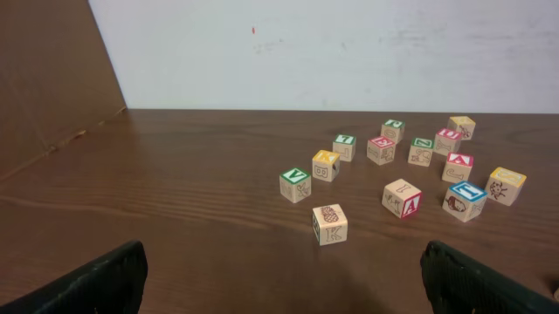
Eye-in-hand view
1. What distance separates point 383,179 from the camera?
39.6 centimeters or so.
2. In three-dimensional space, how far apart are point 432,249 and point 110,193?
43.9 centimeters
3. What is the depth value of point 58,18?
Maybe 54.5 centimeters.
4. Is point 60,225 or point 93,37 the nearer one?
Should be point 60,225.
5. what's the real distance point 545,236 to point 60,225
Straight line: 56.2 centimeters.
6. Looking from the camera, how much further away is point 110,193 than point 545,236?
Around 11.6 centimeters, I think.
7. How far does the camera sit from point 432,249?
8.7 centimeters.
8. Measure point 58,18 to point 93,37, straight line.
About 7.6 centimeters apart.
